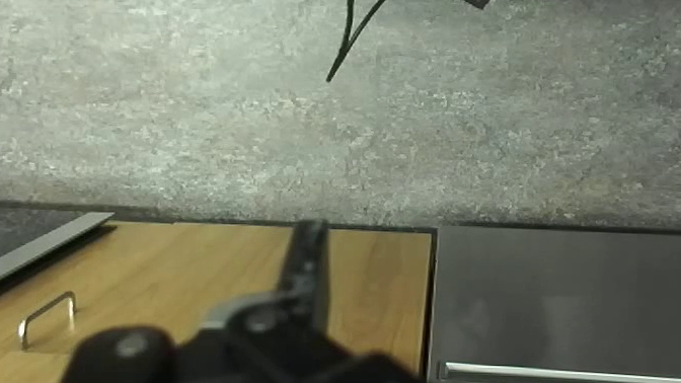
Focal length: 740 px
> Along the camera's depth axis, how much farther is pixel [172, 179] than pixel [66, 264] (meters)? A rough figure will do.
Just about 0.3 meters.
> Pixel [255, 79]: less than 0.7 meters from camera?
no
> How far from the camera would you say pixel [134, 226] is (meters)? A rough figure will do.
I'd say 1.4 meters.
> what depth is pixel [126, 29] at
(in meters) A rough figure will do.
It's about 1.4 meters away.
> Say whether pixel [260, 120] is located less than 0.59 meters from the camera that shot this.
no
